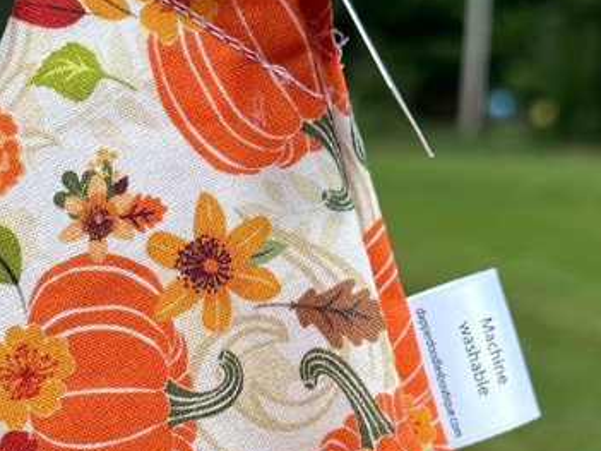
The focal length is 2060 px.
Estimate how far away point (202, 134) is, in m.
0.278
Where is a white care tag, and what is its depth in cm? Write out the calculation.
Position in the image: (473, 357)
Edge pixels: (456, 276), (492, 438)
Span in the image = sqrt((492 - 456)**2 + (438 - 276)**2) = 166 px
Physical span ~ 2.4 cm
Depth = focal length * physical span / span in the image = 2060 * 2.4 / 166 = 29.8 cm
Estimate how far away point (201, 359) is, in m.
0.275
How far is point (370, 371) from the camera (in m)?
0.272
